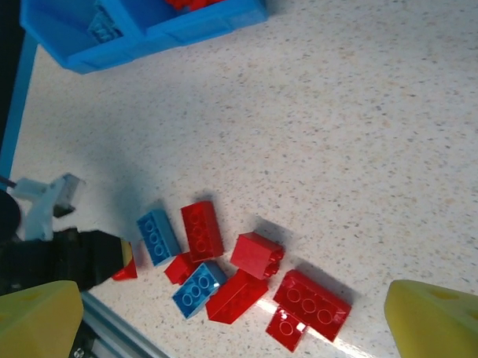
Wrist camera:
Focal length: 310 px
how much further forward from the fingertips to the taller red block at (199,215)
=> 22.7 cm.
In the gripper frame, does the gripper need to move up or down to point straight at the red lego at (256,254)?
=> Down.
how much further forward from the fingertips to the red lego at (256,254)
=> 16.8 cm.
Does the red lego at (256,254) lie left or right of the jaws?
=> Right.
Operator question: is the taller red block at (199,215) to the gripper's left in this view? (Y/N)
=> Y.
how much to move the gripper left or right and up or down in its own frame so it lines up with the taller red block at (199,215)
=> Left: 3.4 cm, then down: 11.6 cm.
